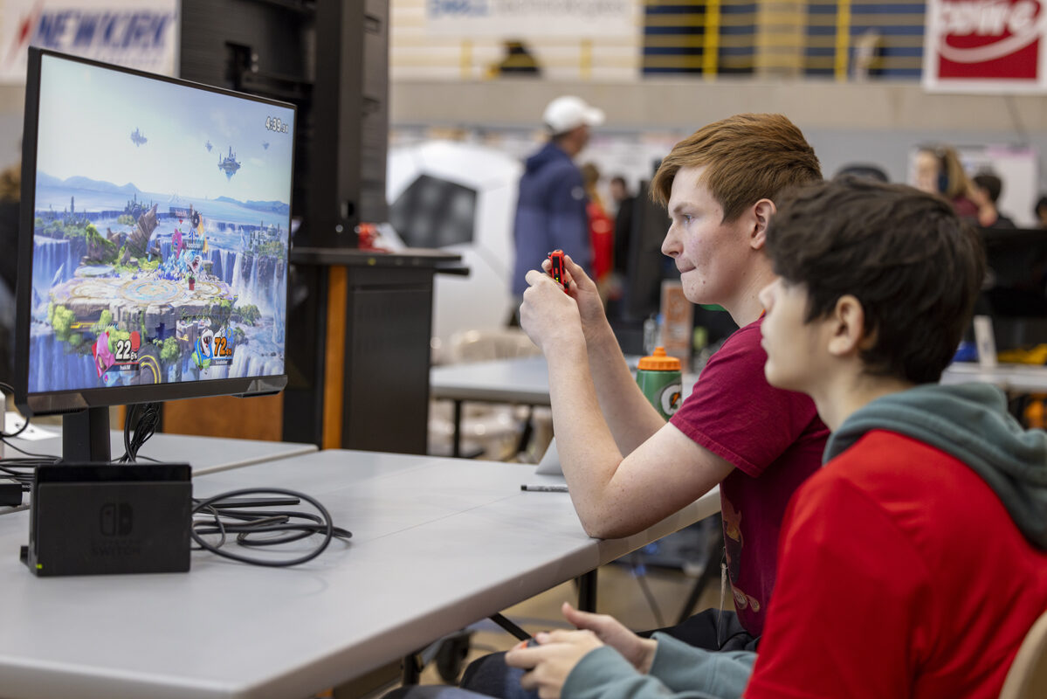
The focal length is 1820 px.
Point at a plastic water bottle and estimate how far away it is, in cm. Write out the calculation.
Location: (661, 382)
Edge pixels: (654, 348), (671, 416)
Size in the image = √((671 − 654)² + (416 − 348)²) = 70 px
Real size ≈ 10.3 cm
Depth = focal length × real size / size in the image = 1820 × 10.3 / 70 = 267.8 cm
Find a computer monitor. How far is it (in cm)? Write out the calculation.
Location: (147, 243)
Edge pixels: (103, 460), (159, 77)
Size in the image = √((159 − 103)² + (460 − 77)²) = 387 px
Real size ≈ 43.9 cm
Depth = focal length × real size / size in the image = 1820 × 43.9 / 387 = 206.5 cm
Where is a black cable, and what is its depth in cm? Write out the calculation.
Location: (263, 527)
Edge pixels: (194, 523), (351, 534)
Size in the image = √((351 − 194)² + (534 − 523)²) = 157 px
Real size ≈ 18.3 cm
Depth = focal length × real size / size in the image = 1820 × 18.3 / 157 = 212.1 cm
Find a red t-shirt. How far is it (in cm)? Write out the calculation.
Location: (758, 459)
Edge pixels: (746, 327), (761, 632)
Size in the image = √((761 − 746)² + (632 − 327)²) = 305 px
Real size ≈ 34.9 cm
Depth = focal length × real size / size in the image = 1820 × 34.9 / 305 = 208.3 cm
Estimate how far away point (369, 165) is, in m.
3.694
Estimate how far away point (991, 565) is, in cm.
162.8
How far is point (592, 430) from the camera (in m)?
2.151
